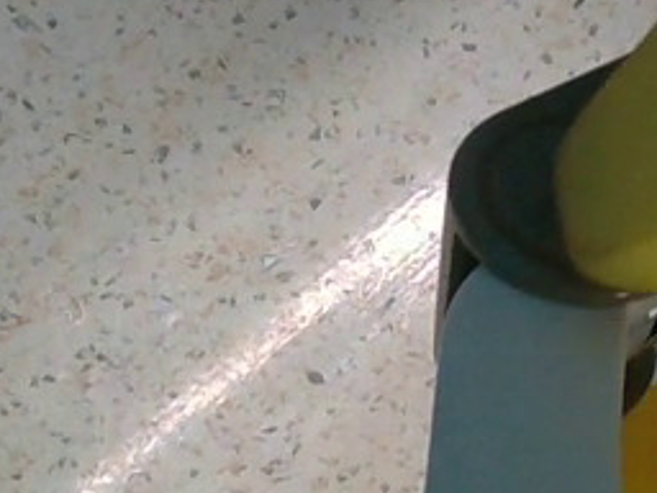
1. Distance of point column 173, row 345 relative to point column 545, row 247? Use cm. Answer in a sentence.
Between point column 545, row 247 and point column 173, row 345, the distance is 18.7 cm.
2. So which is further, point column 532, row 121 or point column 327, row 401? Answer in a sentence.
Of point column 532, row 121 and point column 327, row 401, the more remote from the camera is point column 327, row 401.
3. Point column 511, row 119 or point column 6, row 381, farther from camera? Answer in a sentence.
Between point column 511, row 119 and point column 6, row 381, the one lying at greater depth is point column 6, row 381.
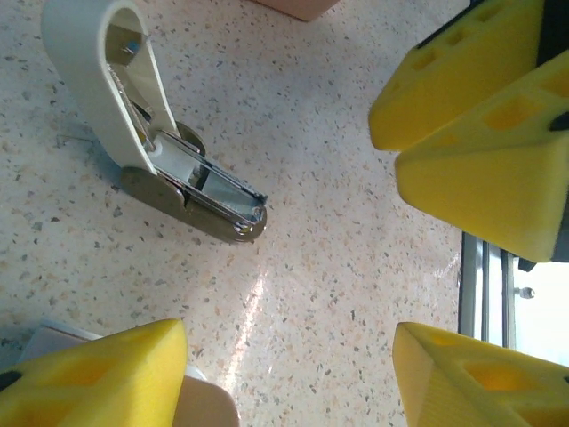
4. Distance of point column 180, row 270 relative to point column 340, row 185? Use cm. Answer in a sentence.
Between point column 340, row 185 and point column 180, row 270, the distance is 11.0 cm.
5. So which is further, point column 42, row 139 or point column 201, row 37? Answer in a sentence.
Of point column 42, row 139 and point column 201, row 37, the more remote from the camera is point column 201, row 37.
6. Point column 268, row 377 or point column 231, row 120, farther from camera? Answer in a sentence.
Between point column 268, row 377 and point column 231, row 120, the one lying at greater depth is point column 231, row 120.
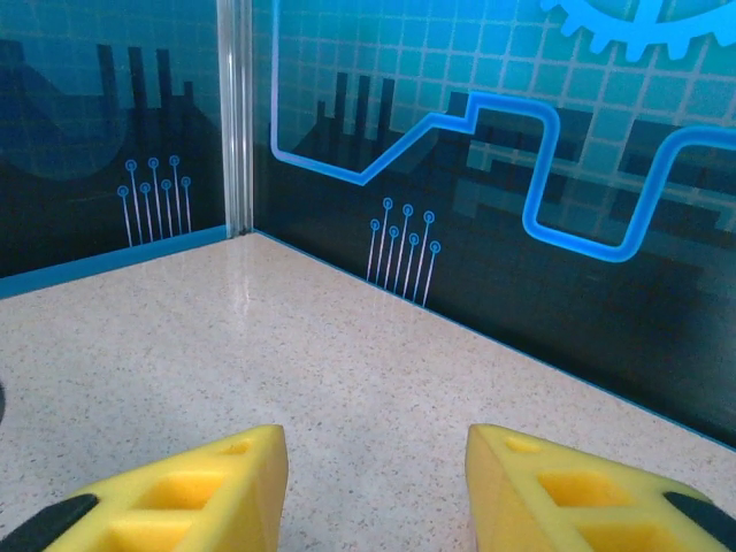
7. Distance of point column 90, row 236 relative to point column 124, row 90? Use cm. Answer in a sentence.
Between point column 124, row 90 and point column 90, row 236, the distance is 23.1 cm.
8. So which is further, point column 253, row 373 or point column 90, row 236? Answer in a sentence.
Of point column 253, row 373 and point column 90, row 236, the more remote from the camera is point column 90, row 236.
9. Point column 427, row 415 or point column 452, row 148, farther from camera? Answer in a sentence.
Between point column 427, row 415 and point column 452, row 148, the one lying at greater depth is point column 452, row 148.
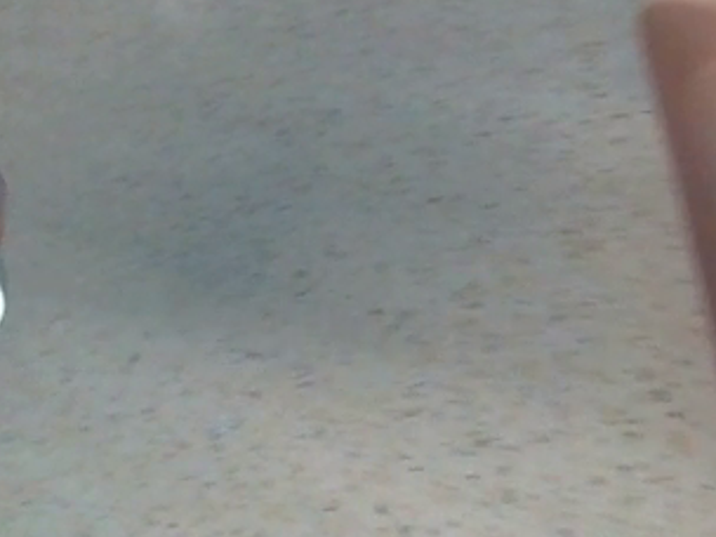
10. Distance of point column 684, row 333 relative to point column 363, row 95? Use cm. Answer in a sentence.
Between point column 363, row 95 and point column 684, row 333, the distance is 18.8 cm.
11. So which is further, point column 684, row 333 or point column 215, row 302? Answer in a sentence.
Of point column 684, row 333 and point column 215, row 302, the more remote from the camera is point column 215, row 302.
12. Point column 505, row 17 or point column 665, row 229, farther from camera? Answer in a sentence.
Between point column 505, row 17 and point column 665, row 229, the one lying at greater depth is point column 505, row 17.
